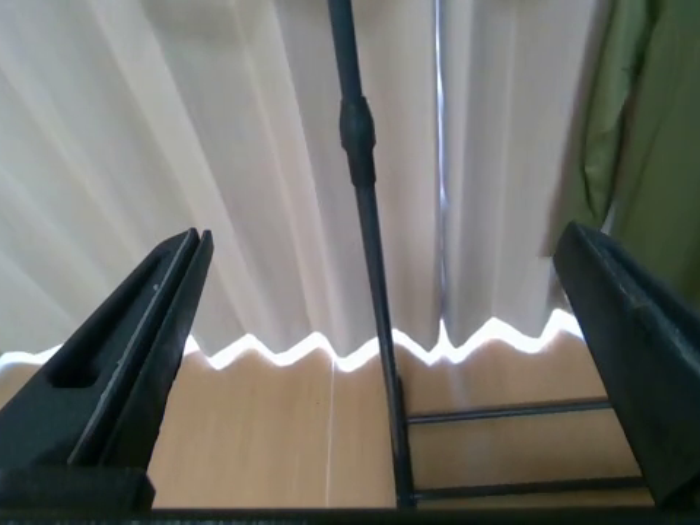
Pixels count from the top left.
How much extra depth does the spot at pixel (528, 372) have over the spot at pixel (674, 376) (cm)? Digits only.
89.3
